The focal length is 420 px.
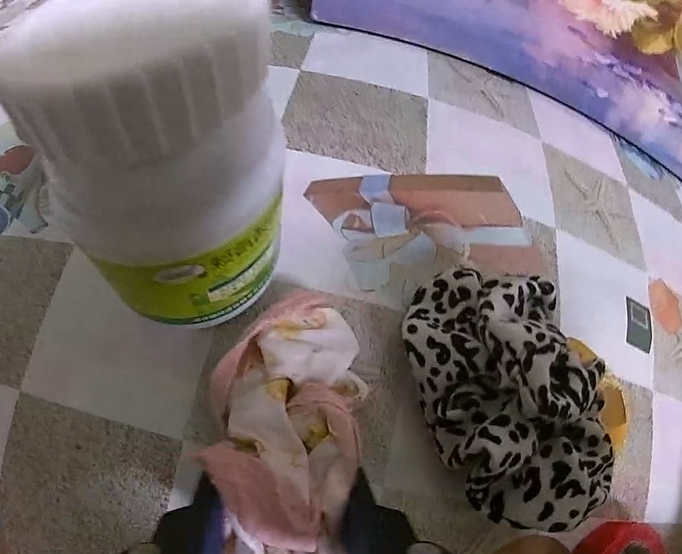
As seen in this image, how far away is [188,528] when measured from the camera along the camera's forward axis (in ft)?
0.249

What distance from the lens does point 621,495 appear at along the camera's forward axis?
0.133m

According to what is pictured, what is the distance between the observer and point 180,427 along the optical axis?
0.120 m

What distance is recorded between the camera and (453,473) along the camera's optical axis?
12.8cm

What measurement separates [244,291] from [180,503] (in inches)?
2.75

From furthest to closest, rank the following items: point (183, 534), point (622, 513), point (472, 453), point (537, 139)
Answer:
1. point (537, 139)
2. point (622, 513)
3. point (472, 453)
4. point (183, 534)

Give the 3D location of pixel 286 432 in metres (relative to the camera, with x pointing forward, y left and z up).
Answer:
(0.103, 0.014, -0.040)

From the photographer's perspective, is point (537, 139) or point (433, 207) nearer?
point (433, 207)

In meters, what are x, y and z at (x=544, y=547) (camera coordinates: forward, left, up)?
(0.120, -0.082, -0.094)

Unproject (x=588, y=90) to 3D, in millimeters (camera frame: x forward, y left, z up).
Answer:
(222, -164, 131)

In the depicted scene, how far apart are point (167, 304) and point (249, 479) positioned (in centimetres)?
5.1

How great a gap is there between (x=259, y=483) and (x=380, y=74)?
205 millimetres

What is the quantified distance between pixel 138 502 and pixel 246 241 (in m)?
0.089

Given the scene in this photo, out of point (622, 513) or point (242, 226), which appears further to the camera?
point (622, 513)

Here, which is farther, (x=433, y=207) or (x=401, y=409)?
(x=433, y=207)

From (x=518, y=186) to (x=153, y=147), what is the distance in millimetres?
175

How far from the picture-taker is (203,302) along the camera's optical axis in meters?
0.109

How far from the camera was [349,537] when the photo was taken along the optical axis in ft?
0.281

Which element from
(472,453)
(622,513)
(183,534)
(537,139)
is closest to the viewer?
(183,534)

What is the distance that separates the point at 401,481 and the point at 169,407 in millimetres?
80

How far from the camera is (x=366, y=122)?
19.0 cm

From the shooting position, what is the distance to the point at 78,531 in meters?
0.097

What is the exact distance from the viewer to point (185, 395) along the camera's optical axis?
125 millimetres
